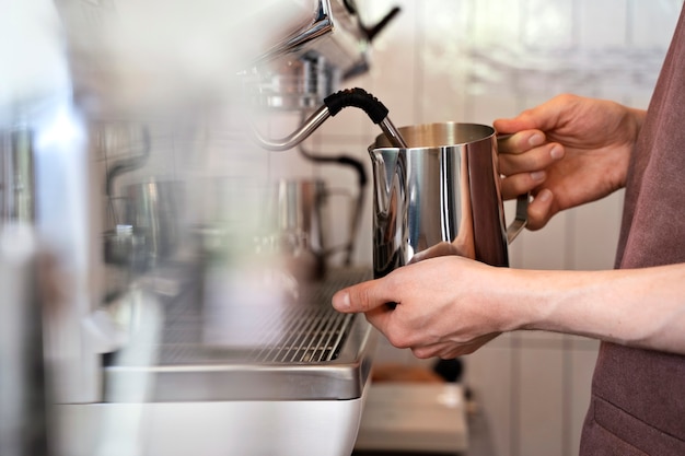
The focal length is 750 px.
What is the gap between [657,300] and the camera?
22.5 inches

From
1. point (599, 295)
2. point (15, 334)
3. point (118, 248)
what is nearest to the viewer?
point (15, 334)

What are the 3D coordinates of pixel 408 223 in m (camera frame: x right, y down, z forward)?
(0.06, 0.00, 0.63)

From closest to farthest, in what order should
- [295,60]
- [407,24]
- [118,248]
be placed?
[118,248] < [295,60] < [407,24]

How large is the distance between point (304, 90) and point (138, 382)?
1.59ft

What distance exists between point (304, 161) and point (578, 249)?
2.26 feet

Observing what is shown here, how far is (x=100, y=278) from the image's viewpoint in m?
0.43

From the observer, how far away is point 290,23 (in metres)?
0.58

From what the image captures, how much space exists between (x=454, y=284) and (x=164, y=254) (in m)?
0.24

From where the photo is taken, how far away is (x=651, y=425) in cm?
66

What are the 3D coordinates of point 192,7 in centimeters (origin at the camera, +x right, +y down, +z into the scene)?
(-10, -14, 48)

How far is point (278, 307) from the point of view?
85 cm

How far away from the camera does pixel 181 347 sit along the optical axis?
0.60 meters

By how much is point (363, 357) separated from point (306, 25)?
284 mm

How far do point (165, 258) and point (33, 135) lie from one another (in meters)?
0.16

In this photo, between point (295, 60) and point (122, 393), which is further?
point (295, 60)

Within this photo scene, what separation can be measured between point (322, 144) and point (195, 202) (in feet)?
4.38

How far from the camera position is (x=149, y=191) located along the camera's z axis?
1.56ft

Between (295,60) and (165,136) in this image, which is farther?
(295,60)

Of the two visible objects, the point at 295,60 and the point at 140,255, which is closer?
the point at 140,255

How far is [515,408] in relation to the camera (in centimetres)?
184

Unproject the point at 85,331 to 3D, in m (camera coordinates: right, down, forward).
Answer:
(-0.16, 0.06, 0.46)

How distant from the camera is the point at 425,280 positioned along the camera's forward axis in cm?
63
